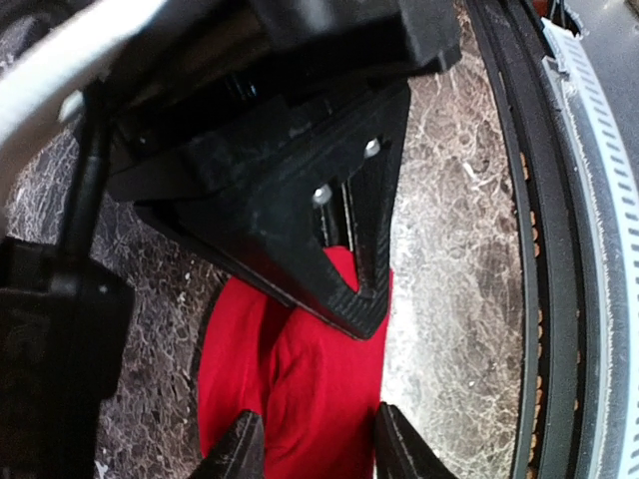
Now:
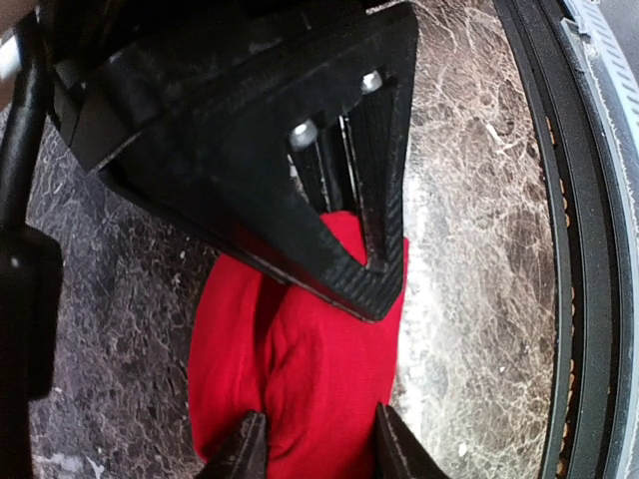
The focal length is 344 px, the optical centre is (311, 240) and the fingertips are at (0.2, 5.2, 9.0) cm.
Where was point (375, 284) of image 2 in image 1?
[366, 308]
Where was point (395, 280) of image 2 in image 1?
[382, 305]
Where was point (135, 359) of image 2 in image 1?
[142, 368]
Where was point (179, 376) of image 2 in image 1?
[181, 384]
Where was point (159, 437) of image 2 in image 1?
[161, 439]
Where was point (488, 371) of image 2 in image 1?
[459, 385]
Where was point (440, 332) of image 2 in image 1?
[415, 350]
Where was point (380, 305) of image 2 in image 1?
[369, 326]
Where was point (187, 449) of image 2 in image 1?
[186, 450]
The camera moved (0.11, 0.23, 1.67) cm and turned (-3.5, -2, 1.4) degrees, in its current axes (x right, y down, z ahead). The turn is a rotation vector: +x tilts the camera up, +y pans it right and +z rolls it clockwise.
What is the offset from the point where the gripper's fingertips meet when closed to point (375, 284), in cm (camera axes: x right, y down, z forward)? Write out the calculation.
In image 1: (366, 308)
Lens distortion: small
Corrected for the turn = (366, 308) rotated by (3.5, 2, -1.4) degrees = (379, 285)
Parallax in x = 379 − 375 = 4 px, too small to triangulate
Depth by eye ≈ 8.6 cm
Right of the camera = (x − centre x) × depth ÷ focal length = (375 − 311) × 8.6 ÷ 344 = 1.6 cm
Down from the camera = (y − centre y) × depth ÷ focal length = (284 − 240) × 8.6 ÷ 344 = 1.1 cm
From the fingertips = (right, down, depth) − fingertips = (1.6, 1.1, 8.6) − (0.2, 5.2, 9.0) = (1.4, -4.1, -0.4) cm
If I closed now, would that point be between the fingertips? no
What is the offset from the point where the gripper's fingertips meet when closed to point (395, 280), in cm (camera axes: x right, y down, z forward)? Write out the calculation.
In image 1: (382, 305)
Lens distortion: small
Corrected for the turn = (382, 305) rotated by (3.5, 2, -1.4) degrees = (395, 282)
Parallax in y = 282 − 280 = 2 px, too small to triangulate
Depth by eye ≈ 9.3 cm
Right of the camera = (x − centre x) × depth ÷ focal length = (395 − 311) × 9.3 ÷ 344 = 2.3 cm
Down from the camera = (y − centre y) × depth ÷ focal length = (280 − 240) × 9.3 ÷ 344 = 1.1 cm
From the fingertips = (right, down, depth) − fingertips = (2.3, 1.1, 9.3) − (0.2, 5.2, 9.0) = (2.1, -4.1, 0.3) cm
If I closed now, would that point be between the fingertips? no
